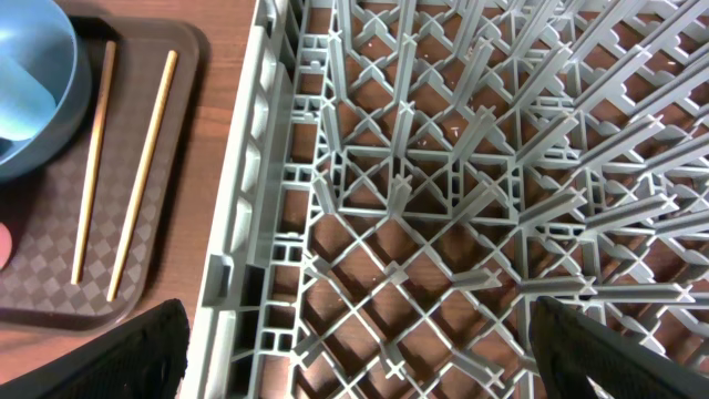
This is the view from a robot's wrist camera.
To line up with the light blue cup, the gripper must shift left.
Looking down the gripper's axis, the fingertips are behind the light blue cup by 30.6 centimeters.
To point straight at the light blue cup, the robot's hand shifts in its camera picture up.
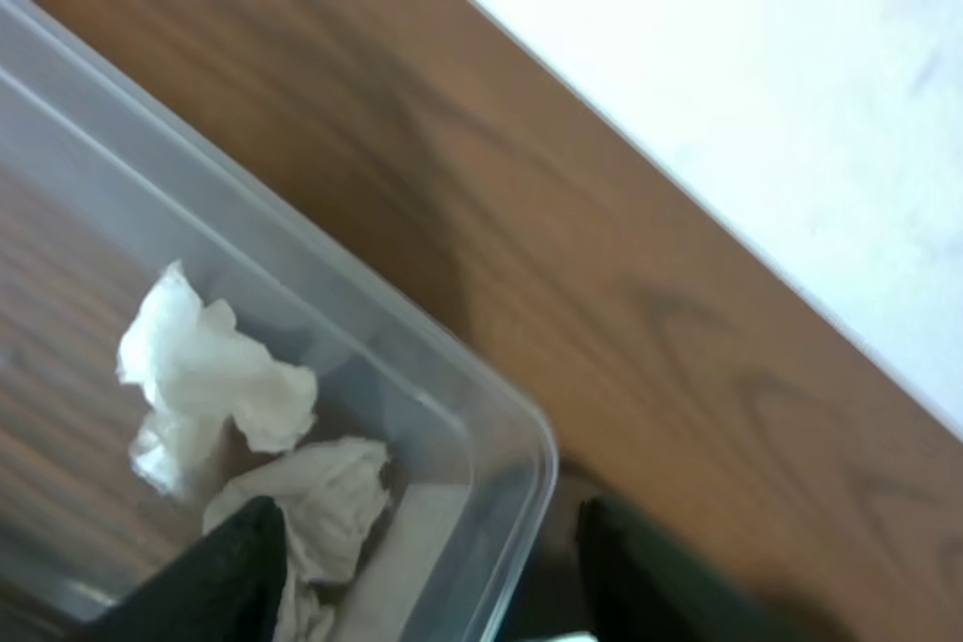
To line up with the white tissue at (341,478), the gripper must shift left.
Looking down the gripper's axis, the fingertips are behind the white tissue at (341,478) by 9.4 centimeters.
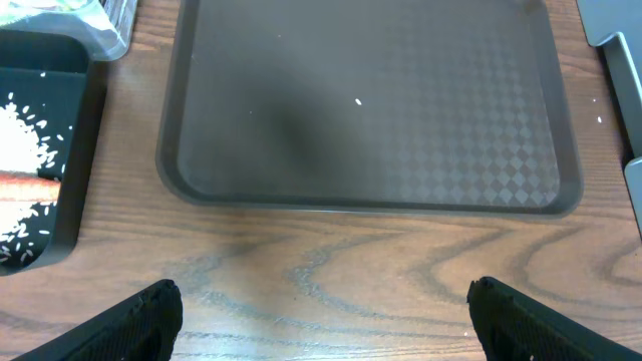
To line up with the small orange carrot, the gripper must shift left.
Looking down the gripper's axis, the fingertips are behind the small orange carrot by 15.2 centimeters.
